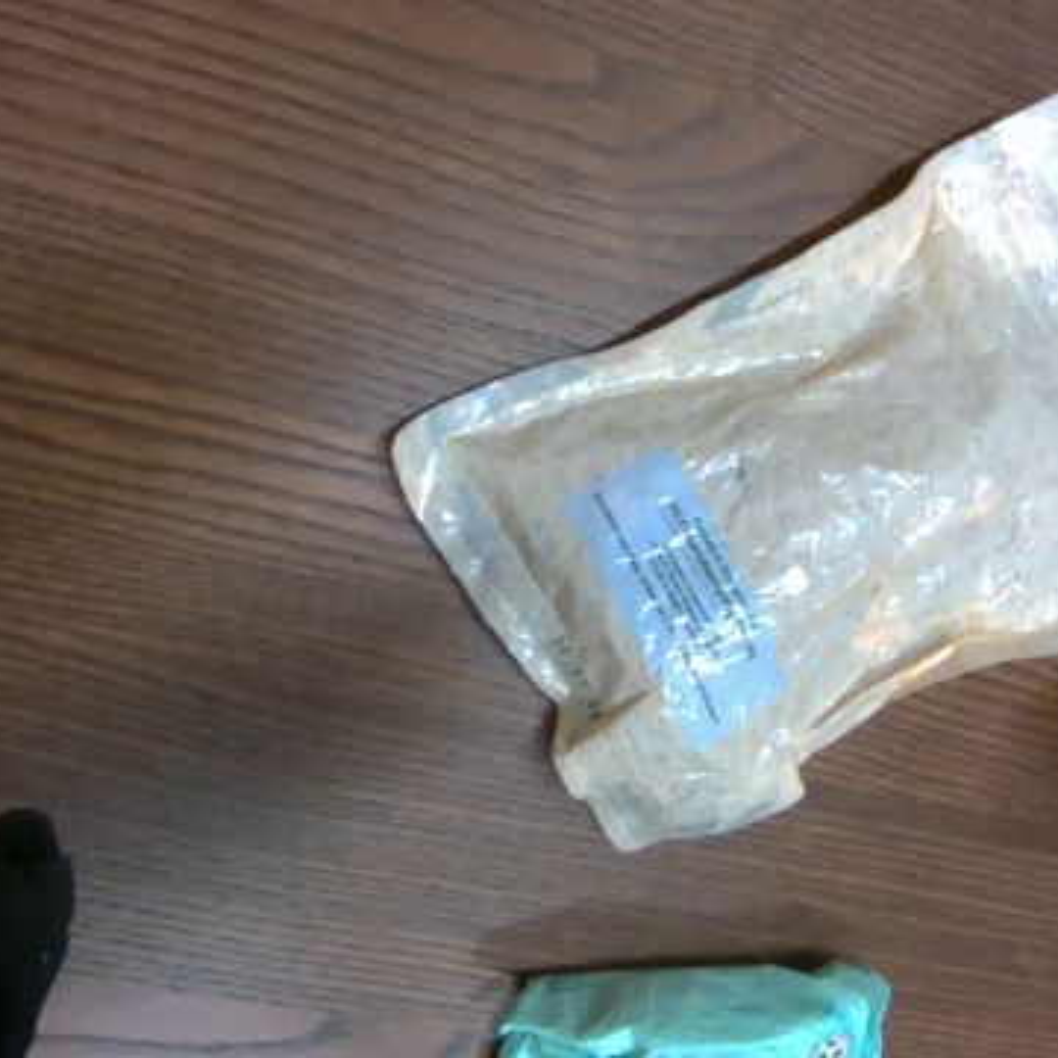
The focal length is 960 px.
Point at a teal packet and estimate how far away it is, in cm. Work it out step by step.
Position in the image: (759, 1012)
Edge pixels: (512, 1010), (883, 1010)
Apparent size = 883 - 512 = 371 px
Physical size ~ 11.2 cm
Depth = focal length * physical size / apparent size = 960 * 11.2 / 371 = 29.0 cm
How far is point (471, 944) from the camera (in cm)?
27.9
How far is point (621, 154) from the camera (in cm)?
27.5
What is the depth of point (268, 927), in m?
0.266
